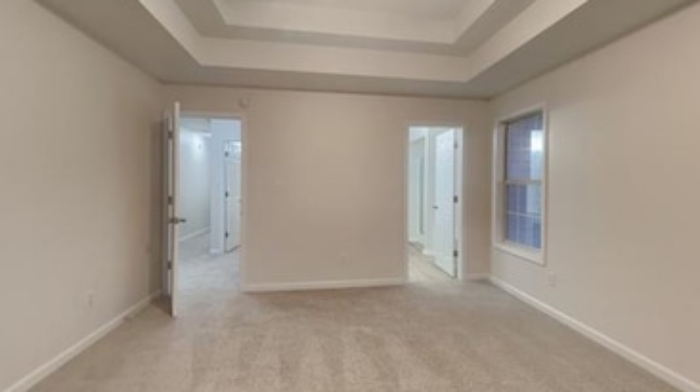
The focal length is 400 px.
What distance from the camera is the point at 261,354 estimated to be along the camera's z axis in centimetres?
283

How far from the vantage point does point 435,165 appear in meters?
6.38

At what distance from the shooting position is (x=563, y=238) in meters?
3.44

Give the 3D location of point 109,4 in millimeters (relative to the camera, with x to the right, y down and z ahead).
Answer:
(-1438, -1152, 2504)

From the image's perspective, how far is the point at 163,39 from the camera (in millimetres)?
3080

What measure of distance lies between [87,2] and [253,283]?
2970mm

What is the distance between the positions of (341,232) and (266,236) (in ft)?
2.78

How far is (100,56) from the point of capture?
10.4 ft

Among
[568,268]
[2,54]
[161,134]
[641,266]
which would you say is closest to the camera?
[2,54]

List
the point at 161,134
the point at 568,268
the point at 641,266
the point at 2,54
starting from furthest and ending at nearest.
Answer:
the point at 161,134 > the point at 568,268 > the point at 641,266 > the point at 2,54

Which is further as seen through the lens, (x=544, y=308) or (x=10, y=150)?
(x=544, y=308)

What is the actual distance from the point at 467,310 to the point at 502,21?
8.44 feet

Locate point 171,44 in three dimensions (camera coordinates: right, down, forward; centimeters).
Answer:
(-138, -117, 320)

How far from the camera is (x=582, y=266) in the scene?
126 inches

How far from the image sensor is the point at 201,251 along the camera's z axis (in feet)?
23.1

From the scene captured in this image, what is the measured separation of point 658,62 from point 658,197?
2.87 feet

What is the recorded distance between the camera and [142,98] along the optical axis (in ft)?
12.8

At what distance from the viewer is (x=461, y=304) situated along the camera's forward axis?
3.91m

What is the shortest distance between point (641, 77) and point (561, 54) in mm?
732

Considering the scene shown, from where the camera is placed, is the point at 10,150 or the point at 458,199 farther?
the point at 458,199

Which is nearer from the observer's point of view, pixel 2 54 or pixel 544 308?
pixel 2 54

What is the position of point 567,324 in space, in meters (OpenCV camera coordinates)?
(1.88, 1.10, 3.31)

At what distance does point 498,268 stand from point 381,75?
2.62 metres
